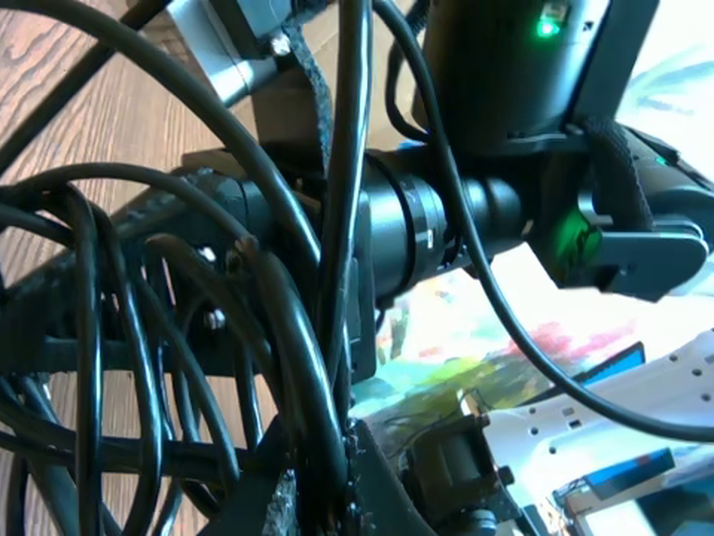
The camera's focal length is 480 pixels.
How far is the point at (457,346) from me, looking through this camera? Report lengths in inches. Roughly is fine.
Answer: 56 in
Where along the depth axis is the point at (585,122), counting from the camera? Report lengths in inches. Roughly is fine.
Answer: 7 in
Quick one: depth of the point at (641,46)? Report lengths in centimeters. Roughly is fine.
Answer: 17 cm
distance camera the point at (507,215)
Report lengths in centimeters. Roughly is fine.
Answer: 20 cm
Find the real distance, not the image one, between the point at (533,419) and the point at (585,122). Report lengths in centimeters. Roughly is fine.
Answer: 27 cm
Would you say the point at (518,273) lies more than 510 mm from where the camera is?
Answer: yes
